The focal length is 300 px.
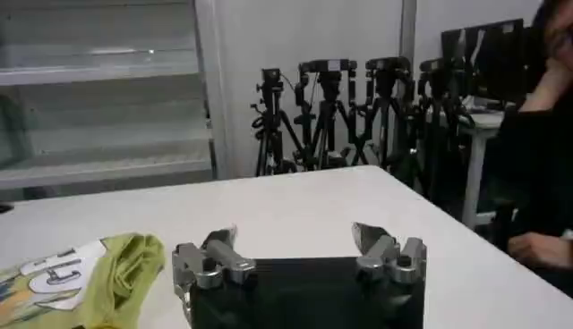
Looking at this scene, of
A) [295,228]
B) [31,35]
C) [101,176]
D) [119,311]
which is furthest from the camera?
[31,35]

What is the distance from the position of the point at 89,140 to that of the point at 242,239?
1330mm

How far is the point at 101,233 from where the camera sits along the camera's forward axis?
52.4cm

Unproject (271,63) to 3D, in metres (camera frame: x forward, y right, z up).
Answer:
(1.648, -0.103, 0.591)

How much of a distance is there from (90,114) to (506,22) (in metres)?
1.94

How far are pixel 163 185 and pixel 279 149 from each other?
68.1cm

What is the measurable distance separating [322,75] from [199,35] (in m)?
0.56

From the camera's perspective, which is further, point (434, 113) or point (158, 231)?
point (434, 113)

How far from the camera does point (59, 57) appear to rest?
1.35 metres

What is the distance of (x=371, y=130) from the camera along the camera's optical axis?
4.950 ft

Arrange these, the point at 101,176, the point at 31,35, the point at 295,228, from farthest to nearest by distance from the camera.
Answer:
the point at 31,35 > the point at 101,176 > the point at 295,228

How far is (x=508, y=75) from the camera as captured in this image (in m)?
1.32

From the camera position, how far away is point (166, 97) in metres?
1.43

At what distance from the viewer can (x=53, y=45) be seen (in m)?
1.33

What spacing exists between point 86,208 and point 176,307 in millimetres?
426

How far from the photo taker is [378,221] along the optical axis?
1.684ft

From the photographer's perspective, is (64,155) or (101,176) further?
(64,155)

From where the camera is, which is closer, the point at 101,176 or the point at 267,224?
the point at 267,224

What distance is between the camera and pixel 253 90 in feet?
5.41

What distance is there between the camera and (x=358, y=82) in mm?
1704

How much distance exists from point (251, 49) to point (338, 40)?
50.1cm

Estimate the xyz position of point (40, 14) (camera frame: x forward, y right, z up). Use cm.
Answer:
(129.9, -110.1, 68.6)

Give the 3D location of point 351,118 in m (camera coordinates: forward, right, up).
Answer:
(1.423, 0.293, 0.248)
